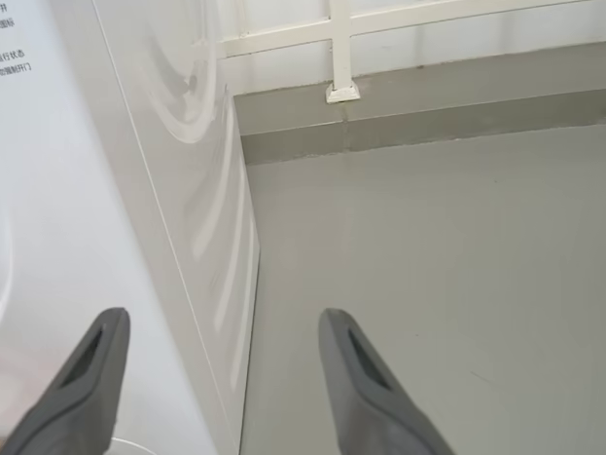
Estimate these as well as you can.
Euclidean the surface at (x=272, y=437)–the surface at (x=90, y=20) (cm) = 48.8
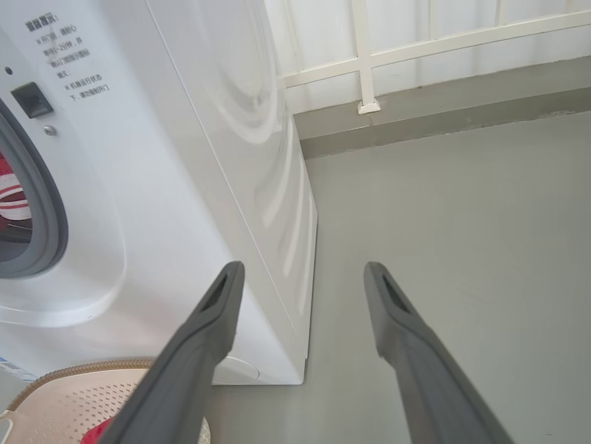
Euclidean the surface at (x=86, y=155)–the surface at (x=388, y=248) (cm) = 58.9
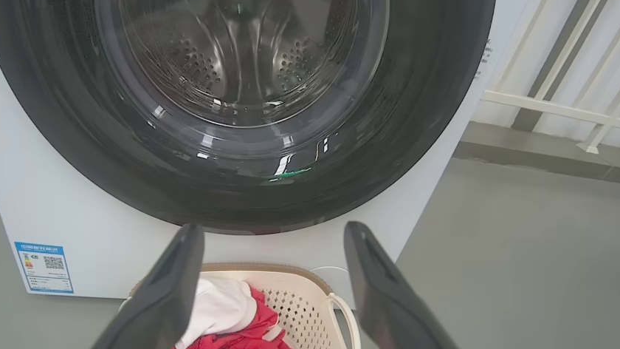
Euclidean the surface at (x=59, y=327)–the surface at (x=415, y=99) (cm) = 60.9
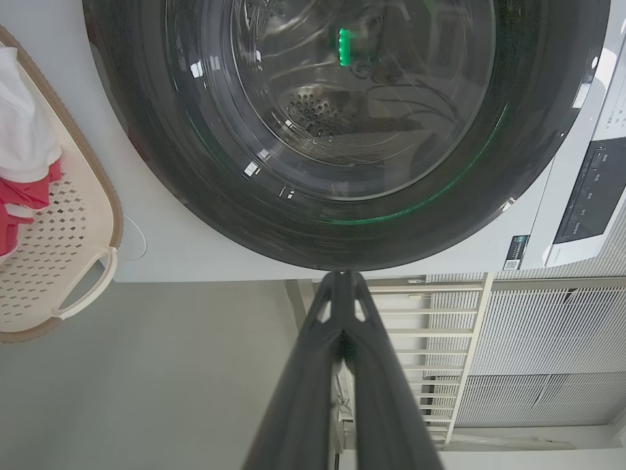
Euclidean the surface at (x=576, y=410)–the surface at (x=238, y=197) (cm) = 327.9
